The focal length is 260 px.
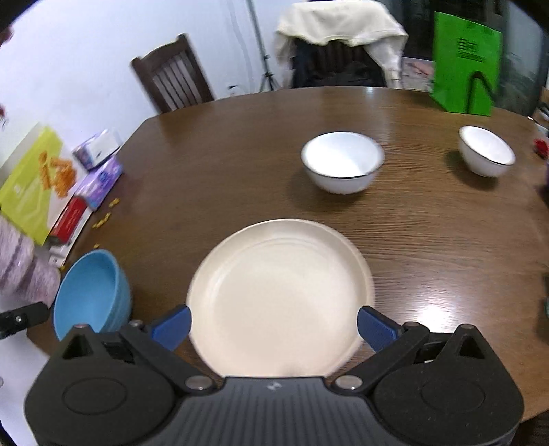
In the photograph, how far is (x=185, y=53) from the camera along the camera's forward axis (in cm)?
87.7

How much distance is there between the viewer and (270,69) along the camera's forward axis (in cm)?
146.8

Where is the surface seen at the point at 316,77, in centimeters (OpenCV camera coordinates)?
(21.8, -90.2, 112.4)

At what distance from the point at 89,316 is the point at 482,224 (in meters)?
0.638

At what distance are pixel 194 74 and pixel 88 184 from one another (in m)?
0.842

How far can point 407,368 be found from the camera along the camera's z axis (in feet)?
0.183

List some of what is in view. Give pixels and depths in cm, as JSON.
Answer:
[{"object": "cream plate", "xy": [280, 298], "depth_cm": 28.9}, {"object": "wooden table", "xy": [240, 154], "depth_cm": 48.2}]

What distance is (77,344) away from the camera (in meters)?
0.066

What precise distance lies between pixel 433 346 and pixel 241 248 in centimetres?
26.7

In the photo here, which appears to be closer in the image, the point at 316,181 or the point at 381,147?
the point at 316,181

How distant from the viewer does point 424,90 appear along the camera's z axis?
1894mm

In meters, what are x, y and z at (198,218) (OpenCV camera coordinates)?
(-0.127, -0.048, 0.405)

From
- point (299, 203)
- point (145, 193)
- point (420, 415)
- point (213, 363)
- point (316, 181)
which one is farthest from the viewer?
point (145, 193)

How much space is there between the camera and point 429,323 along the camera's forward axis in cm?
24.7

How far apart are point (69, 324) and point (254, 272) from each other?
1.018ft

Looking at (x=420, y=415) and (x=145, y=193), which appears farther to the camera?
(x=145, y=193)

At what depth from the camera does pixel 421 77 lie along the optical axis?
2.060 m

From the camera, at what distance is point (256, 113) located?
58.1cm
